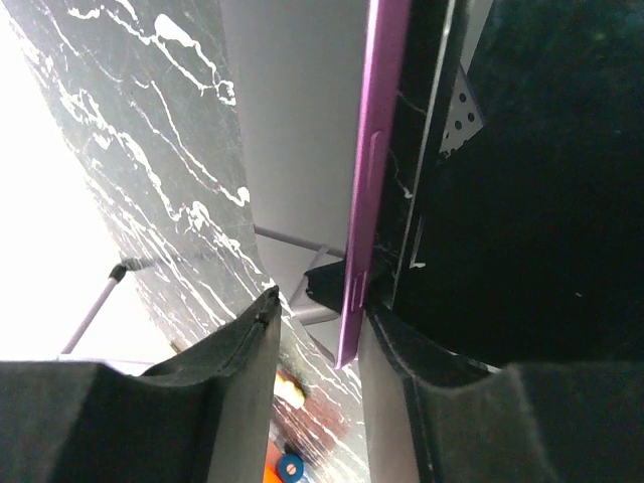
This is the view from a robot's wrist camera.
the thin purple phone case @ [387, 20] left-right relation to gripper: Right
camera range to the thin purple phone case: 0.073 meters
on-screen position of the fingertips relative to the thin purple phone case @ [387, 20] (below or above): Below
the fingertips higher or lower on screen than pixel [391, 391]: Higher
